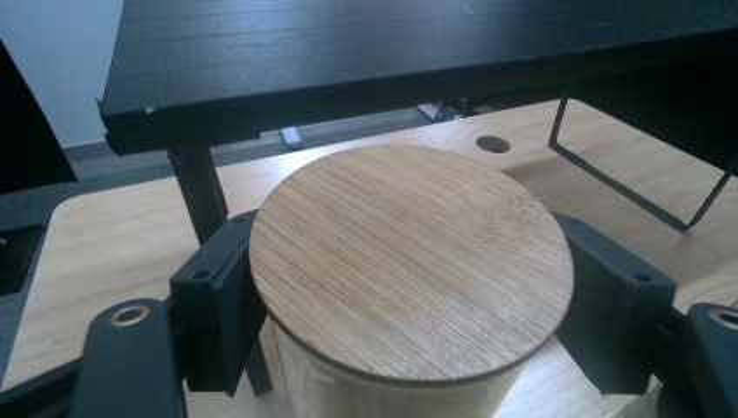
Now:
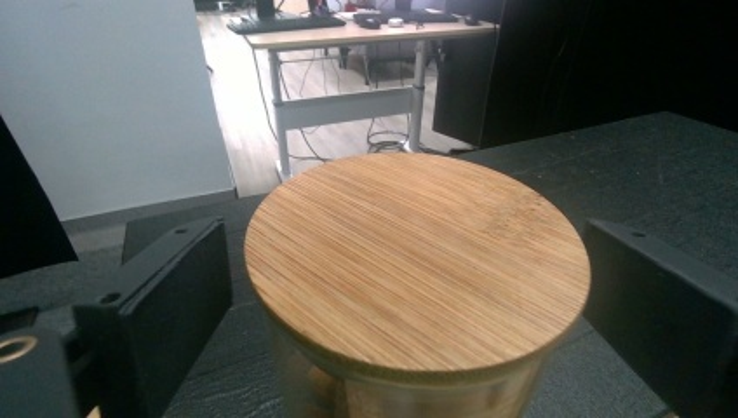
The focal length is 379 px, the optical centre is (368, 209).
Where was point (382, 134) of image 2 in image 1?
hidden
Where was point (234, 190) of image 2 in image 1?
hidden
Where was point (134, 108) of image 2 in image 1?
hidden
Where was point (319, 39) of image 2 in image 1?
out of view
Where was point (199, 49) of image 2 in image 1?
out of view
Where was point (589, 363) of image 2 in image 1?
[484, 44]
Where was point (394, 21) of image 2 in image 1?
out of view
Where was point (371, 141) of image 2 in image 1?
hidden
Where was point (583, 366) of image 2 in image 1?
[480, 46]
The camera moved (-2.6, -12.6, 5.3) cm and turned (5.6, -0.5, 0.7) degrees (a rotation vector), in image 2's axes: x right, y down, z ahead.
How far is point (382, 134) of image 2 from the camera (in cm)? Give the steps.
Match in image 1: hidden, so can't triangulate
Depth by eye ~ 235.9 cm
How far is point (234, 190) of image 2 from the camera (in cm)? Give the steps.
Match in image 1: hidden, so can't triangulate
Depth by eye ~ 168.5 cm
